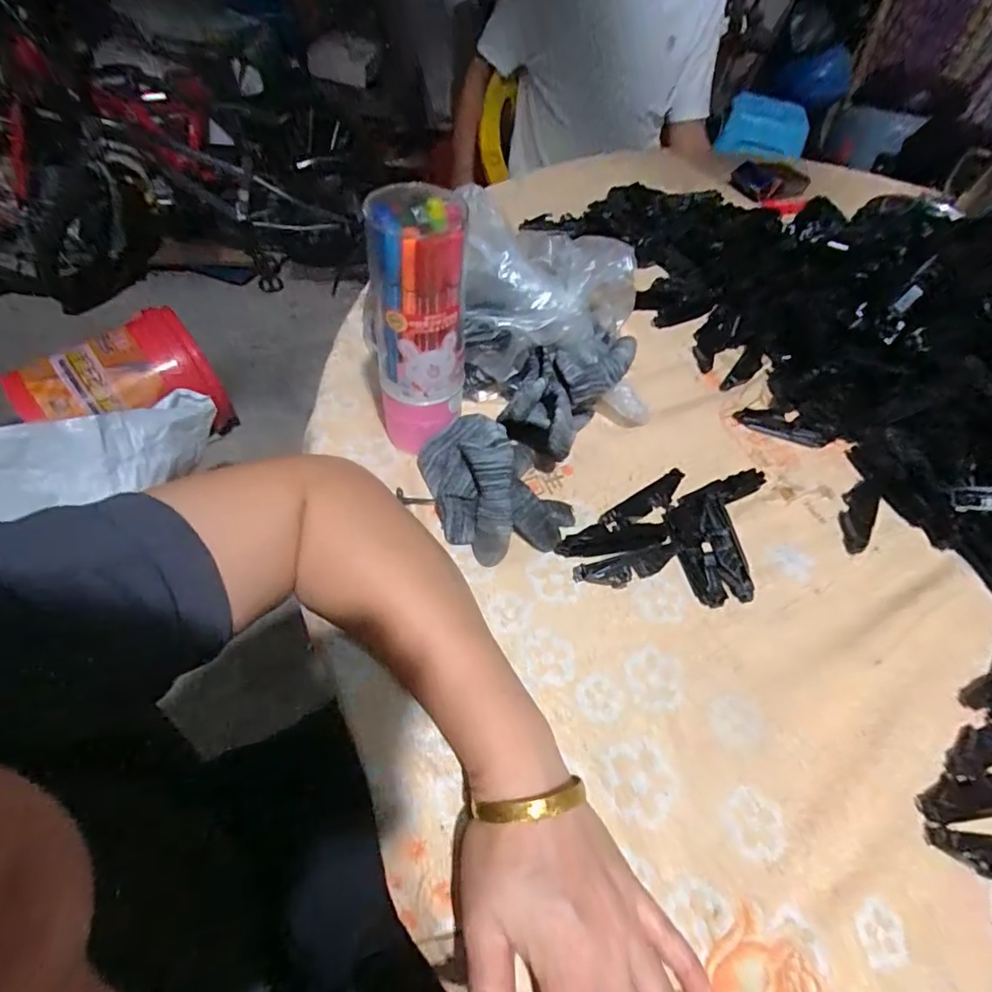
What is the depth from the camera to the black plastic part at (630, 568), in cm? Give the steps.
Opposite edges: (573, 579), (677, 551)
True size across the line of sight: about 7.4 cm
Size in the image = sqrt((677 - 573)^2 + (579 - 551)^2) = 108 px
Focal length: about 520 px
Distance = focal length * true size / size in the image = 520 * 7.4 / 108 = 35.6 cm
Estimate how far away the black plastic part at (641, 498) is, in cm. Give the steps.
Opposite edges: (603, 525), (684, 473)
True size across the line of sight: about 7.3 cm
Size in the image = sqrt((684 - 603)^2 + (525 - 473)^2) = 96 px
Distance = focal length * true size / size in the image = 520 * 7.3 / 96 = 39.5 cm
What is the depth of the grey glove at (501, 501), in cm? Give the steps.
Opposite edges: (453, 421), (552, 551)
True size across the line of sight: about 11.6 cm
Size in the image = sqrt((552 - 453)^2 + (551 - 421)^2) = 163 px
Distance = focal length * true size / size in the image = 520 * 11.6 / 163 = 37.0 cm
